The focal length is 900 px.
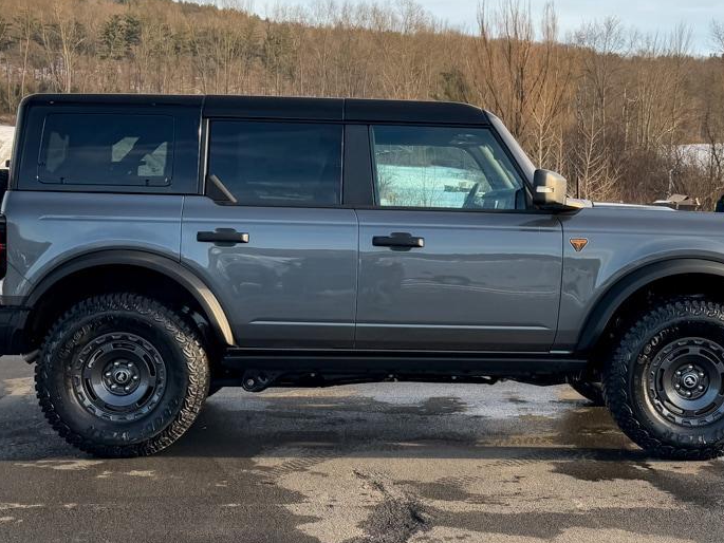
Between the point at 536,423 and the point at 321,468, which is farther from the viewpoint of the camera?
the point at 536,423

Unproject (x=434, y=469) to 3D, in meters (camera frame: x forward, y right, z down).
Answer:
(5.08, 0.41, 1.13)

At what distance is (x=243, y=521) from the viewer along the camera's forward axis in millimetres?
4225

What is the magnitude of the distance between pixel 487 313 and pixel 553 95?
18803mm

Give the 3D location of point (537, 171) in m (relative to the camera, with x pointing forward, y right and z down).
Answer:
(5.04, 0.98, -0.56)

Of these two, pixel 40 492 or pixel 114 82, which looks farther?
pixel 114 82

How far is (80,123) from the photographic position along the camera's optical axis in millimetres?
5247

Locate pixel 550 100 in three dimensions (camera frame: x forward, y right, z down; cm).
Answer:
(2270, 473, -429)

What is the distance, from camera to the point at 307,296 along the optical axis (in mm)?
5140

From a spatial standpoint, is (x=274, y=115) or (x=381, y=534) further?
(x=274, y=115)

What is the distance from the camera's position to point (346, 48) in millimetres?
61401

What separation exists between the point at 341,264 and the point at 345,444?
1.23 metres

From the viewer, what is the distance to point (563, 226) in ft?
17.0

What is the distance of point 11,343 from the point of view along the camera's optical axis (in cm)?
511

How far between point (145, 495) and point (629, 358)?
9.18 feet

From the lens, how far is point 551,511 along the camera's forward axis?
4377 mm

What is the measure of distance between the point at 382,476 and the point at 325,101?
7.19 feet

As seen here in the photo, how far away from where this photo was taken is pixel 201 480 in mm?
4857

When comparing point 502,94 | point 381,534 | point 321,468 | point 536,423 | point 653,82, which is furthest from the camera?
point 653,82

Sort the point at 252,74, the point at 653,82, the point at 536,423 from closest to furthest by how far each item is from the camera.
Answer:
the point at 536,423 → the point at 653,82 → the point at 252,74

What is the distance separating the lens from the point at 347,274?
202 inches

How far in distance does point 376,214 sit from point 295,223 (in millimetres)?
468

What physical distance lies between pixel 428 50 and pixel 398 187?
49474mm
